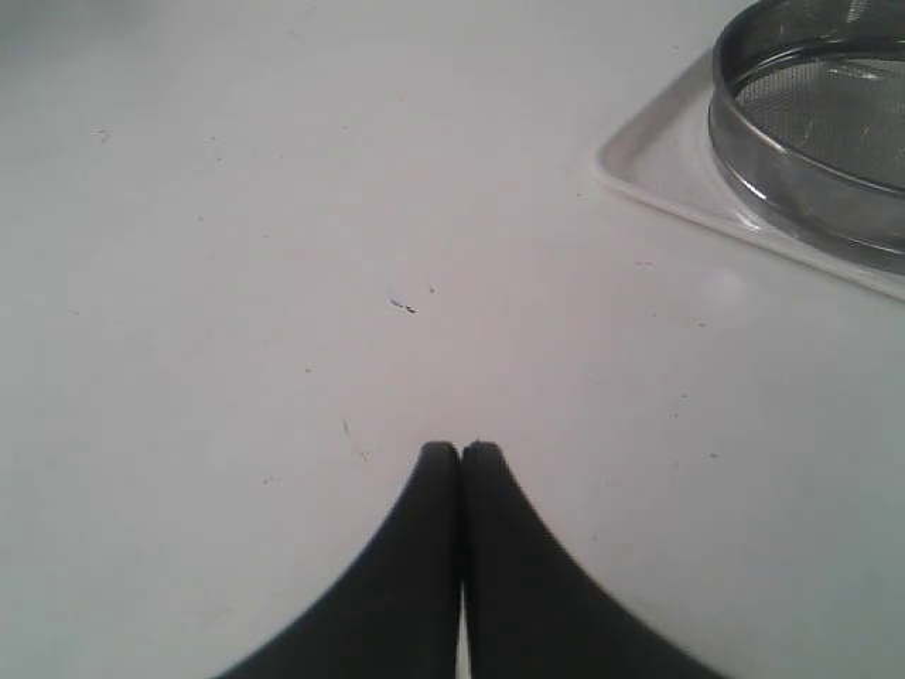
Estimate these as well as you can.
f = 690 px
Operator: Which way should the sieve at pixel (809, 71) be pushed to move it toward the nearest side edge of the photo, left or right? Format: JSON
Robot: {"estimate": "right"}
Operator: A hand reaching in from which edge of the photo is more likely to knock the white tray at pixel (658, 159), right or left? Format: JSON
Robot: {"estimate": "right"}
